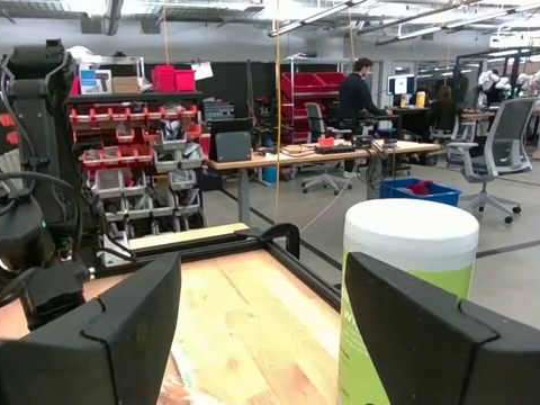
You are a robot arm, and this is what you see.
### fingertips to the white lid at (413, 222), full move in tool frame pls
right: 142 mm; down: 63 mm; forward: 179 mm

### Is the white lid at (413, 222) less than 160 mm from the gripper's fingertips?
no

